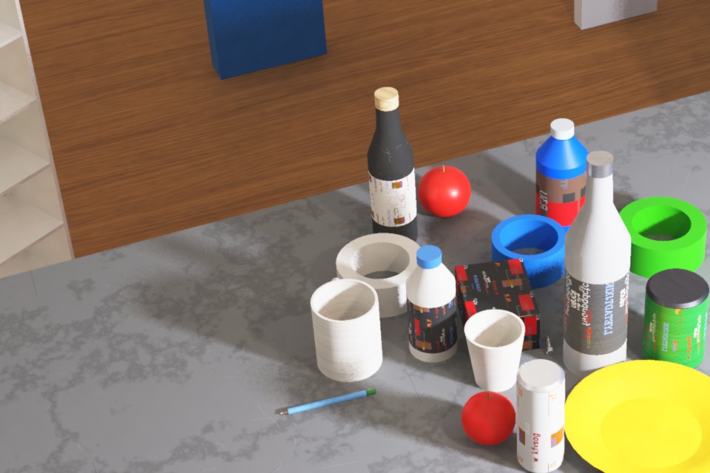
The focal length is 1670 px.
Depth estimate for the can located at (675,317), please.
6.4 ft.
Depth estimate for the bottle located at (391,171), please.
7.1 ft.
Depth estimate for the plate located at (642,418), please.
6.4 ft.
